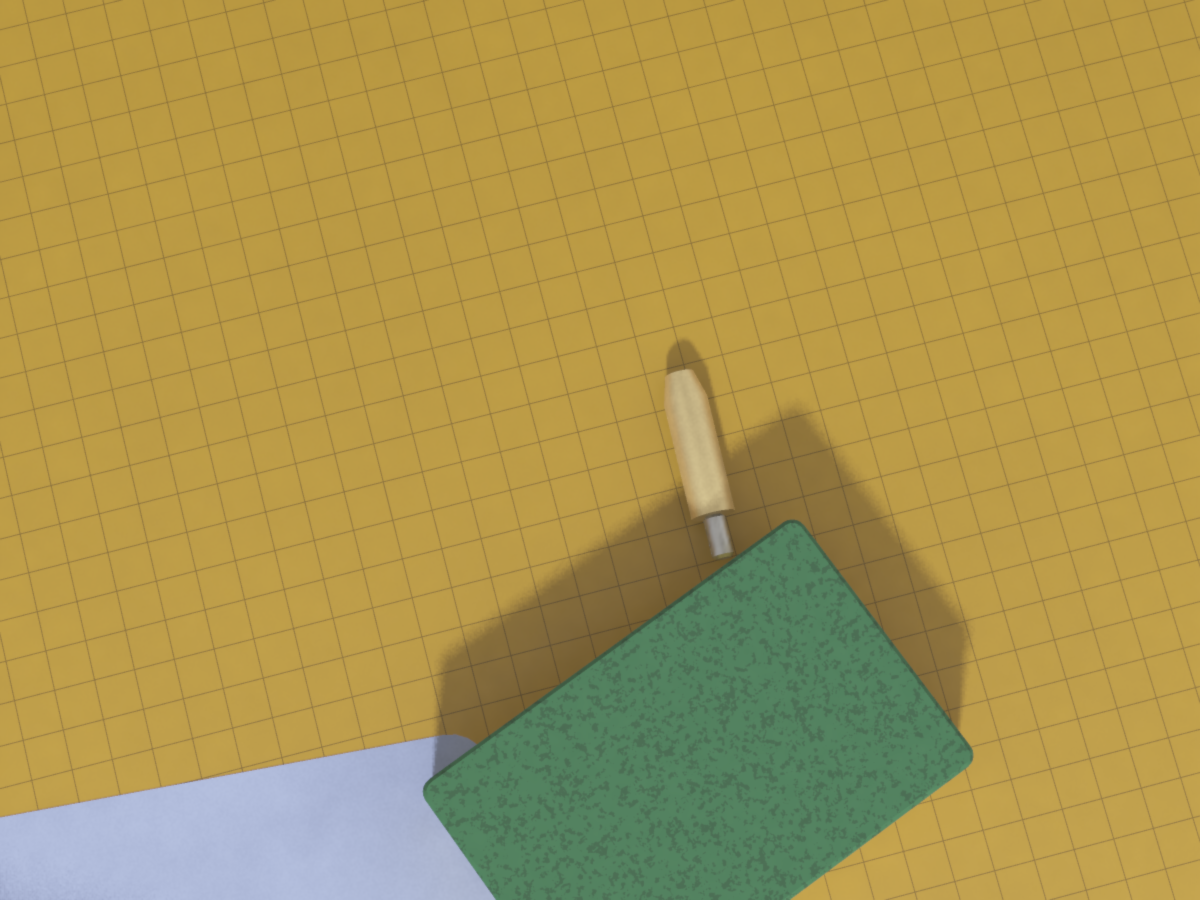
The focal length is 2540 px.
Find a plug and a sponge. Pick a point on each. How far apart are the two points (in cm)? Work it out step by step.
Plug: pixel (699, 458), depth ≈ 62.4 cm
Sponge: pixel (708, 747), depth ≈ 59.0 cm
Difference in the image plane ≈ 6.7 cm
Depth difference = 62.4 - 59.0 = 3.4 cm
Straight-line distance = √(difference in the image plane² + depth difference²) = √(6.7² + 3.4²) = 7.5 cm
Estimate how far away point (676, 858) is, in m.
0.58
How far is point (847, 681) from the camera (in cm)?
59.3
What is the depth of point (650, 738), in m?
0.59
